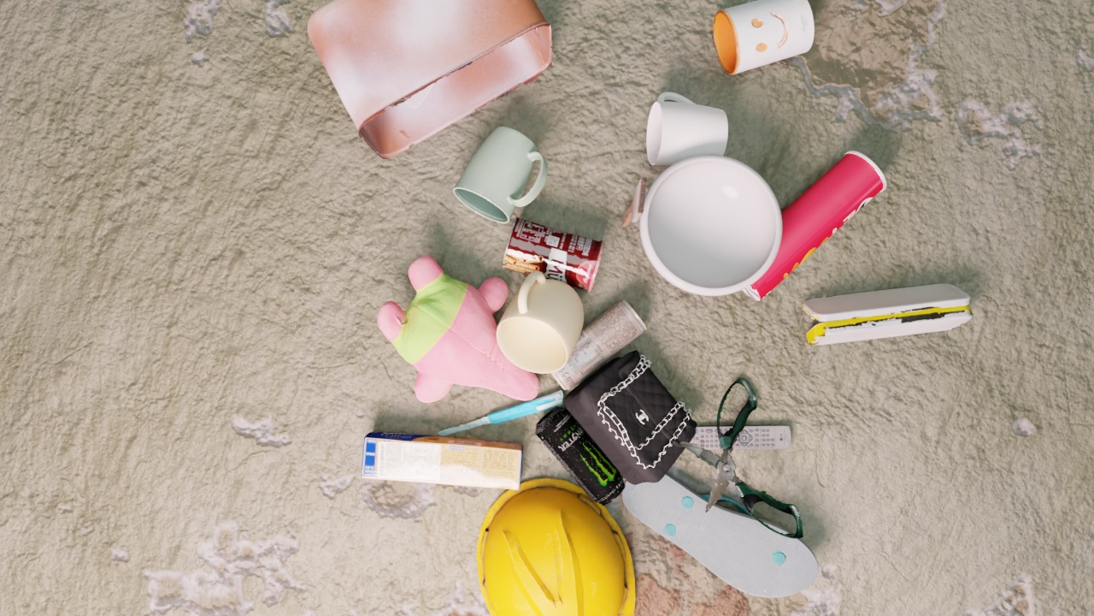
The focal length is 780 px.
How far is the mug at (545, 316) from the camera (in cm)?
98.8
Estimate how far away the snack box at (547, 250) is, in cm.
102.3
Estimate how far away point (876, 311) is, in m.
1.000
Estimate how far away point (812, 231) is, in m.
0.994
